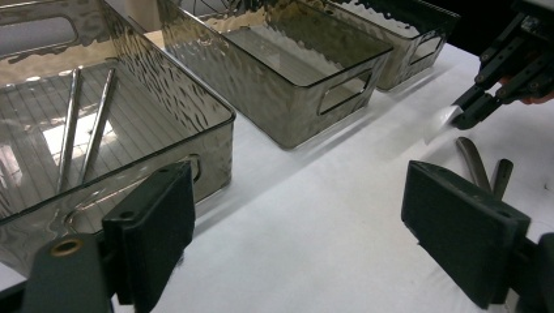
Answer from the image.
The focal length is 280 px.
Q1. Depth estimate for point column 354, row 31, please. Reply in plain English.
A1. The picture puts point column 354, row 31 at a depth of 336 mm.

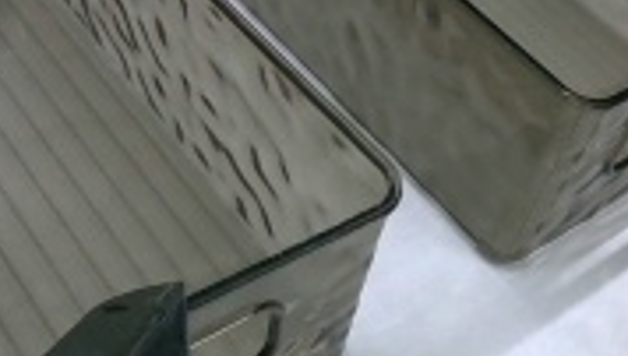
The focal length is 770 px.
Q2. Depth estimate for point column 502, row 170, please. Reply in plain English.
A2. The picture puts point column 502, row 170 at a depth of 239 mm.

